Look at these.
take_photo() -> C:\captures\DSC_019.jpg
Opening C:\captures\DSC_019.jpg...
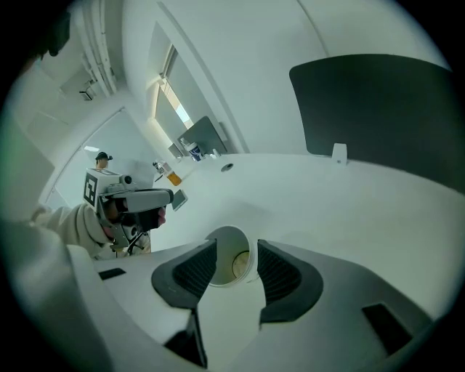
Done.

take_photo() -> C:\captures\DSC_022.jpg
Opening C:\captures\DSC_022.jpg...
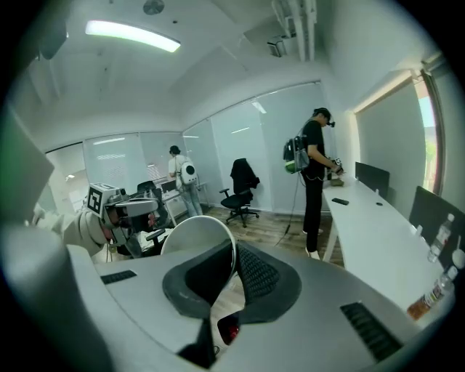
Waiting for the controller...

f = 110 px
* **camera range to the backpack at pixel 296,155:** 107.0 centimetres
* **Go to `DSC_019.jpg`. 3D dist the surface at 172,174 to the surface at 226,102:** 54.7 centimetres
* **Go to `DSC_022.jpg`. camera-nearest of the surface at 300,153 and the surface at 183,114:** the surface at 300,153
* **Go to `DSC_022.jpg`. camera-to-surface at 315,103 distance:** 122.5 centimetres
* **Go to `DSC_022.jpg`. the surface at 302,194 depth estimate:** 179.0 centimetres
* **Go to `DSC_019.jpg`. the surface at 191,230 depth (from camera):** 35.2 centimetres
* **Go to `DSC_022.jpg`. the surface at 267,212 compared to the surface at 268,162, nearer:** the surface at 268,162
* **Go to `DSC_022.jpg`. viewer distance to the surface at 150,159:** 231.7 centimetres
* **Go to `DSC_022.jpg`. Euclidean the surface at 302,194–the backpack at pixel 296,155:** 102.1 centimetres
